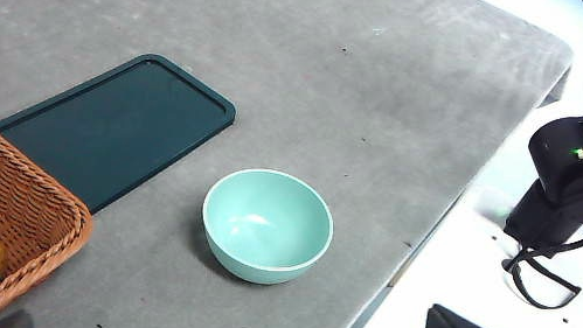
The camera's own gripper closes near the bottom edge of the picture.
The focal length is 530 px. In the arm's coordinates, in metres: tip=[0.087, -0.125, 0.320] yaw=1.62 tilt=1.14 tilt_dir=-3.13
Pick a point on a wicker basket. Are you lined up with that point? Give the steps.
Wicker basket: pixel (36, 211)
Going straight down, the gripper lands: below the image
Error right in the image: about -0.152 m
Error up in the image: about 0.254 m
Image right, in the arm's axes = (cos(yaw), sin(yaw)) = (cos(1.62), sin(1.62)) = (-0.049, 0.999)
Image up, in the arm's axes = (-sin(yaw), cos(yaw)) = (-0.999, -0.049)
Move = error right * image right + error up * image up = -0.152 * (-0.049, 0.999) + 0.254 * (-0.999, -0.049) = (-0.246, -0.164) m
Target = tip + move = (0.087, -0.125) + (-0.246, -0.164) = (-0.159, -0.289) m
Distance to move = sqrt((-0.246)^2 + (-0.164)^2) = 0.296 m
Lined up (within 0.02 m)? 0.296 >= 0.02, so no
